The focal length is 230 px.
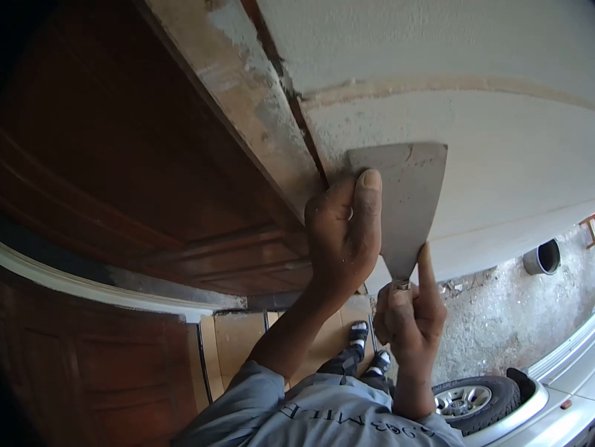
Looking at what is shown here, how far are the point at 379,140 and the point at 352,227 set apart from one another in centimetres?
6.2

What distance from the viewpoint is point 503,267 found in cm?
126.6

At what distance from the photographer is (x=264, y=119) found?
0.398 ft

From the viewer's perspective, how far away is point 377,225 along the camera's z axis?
0.148m

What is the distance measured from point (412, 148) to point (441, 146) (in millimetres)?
23

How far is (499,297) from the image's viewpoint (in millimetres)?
1175

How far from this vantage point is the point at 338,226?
0.157 m

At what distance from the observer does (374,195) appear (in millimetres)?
145

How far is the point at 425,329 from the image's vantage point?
0.556 feet

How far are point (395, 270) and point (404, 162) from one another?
9.6 cm

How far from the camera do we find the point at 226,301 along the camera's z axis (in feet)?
4.402

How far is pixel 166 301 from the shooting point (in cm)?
92.9

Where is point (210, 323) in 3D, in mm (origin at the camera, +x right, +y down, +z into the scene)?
(-589, 638, 1322)

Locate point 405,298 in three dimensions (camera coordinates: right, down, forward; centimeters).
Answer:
(9.3, 6.6, 17.5)

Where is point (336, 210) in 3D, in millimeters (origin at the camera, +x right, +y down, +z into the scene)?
(27, -9, 157)
